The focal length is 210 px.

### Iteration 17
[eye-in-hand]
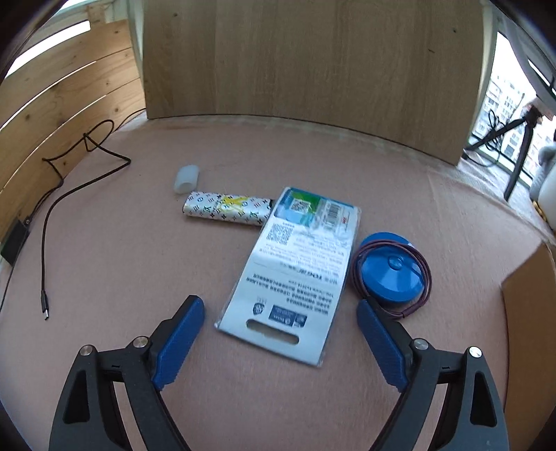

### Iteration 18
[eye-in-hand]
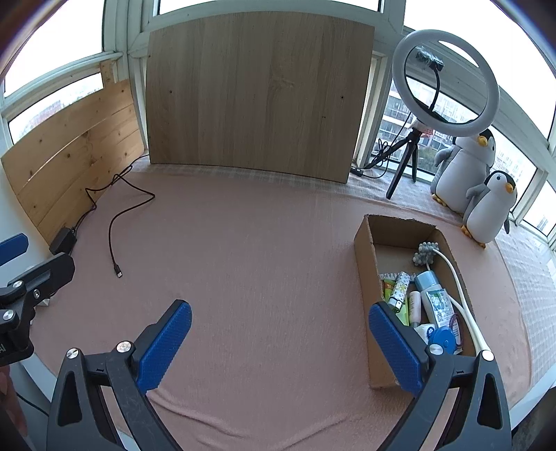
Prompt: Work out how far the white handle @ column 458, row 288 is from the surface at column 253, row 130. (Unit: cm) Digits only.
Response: 52.0

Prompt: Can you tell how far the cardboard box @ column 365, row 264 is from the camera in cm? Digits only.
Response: 30.2

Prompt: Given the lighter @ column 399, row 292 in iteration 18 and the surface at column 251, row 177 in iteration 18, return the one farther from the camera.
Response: surface at column 251, row 177 in iteration 18

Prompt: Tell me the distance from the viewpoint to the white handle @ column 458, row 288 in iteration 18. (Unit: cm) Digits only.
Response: 23.9

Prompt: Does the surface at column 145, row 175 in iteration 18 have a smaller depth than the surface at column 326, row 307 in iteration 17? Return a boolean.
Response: false

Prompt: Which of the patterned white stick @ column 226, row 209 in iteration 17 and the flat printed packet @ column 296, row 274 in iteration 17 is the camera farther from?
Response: patterned white stick

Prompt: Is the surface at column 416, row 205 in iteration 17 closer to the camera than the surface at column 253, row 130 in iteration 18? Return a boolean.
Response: true

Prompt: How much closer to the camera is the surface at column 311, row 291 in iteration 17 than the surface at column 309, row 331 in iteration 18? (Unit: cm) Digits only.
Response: 15.0

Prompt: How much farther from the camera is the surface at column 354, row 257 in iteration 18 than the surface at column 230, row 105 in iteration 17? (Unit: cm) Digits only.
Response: 7.0

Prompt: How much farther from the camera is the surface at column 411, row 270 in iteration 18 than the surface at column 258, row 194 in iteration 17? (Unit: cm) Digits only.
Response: 16.0

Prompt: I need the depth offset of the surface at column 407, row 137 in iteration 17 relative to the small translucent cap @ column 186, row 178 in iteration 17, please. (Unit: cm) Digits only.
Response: 5.8

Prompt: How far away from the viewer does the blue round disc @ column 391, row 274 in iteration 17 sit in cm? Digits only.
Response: 11.4

